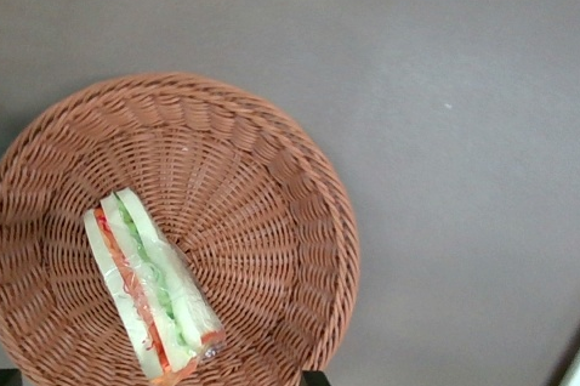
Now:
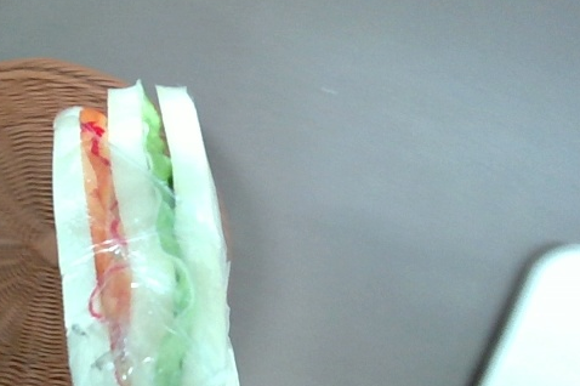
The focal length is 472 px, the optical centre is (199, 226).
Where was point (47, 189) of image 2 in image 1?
[162, 202]
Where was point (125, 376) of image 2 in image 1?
moved
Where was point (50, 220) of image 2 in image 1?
[164, 232]
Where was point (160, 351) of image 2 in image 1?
moved
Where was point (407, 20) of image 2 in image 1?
[531, 37]
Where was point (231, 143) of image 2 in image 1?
[347, 156]
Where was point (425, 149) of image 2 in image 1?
[534, 164]
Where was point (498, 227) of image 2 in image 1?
out of view
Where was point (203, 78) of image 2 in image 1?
[324, 90]
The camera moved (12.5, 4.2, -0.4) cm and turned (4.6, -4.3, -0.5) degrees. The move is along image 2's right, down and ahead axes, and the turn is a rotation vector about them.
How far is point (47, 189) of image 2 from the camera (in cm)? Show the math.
In image 1: (162, 202)
Lens distortion: small
Corrected for the turn = (162, 202) rotated by (-4.6, 4.3, 0.5) degrees = (198, 240)
Parallax in x = 198 − 47 = 151 px
Pixels from centre = 198 − 199 = -1 px
Depth = (focal length × move right − pixels from centre × move ahead) / parallax = (472 × 12.5 − (-1) × (-0.4)) / 151 = (5900 − 0.4) / 151 = 5899.6 / 151 = 39.1 cm
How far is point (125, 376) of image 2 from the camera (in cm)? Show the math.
In image 1: it moved, so can't triangulate
Depth ≈ 11.4 cm
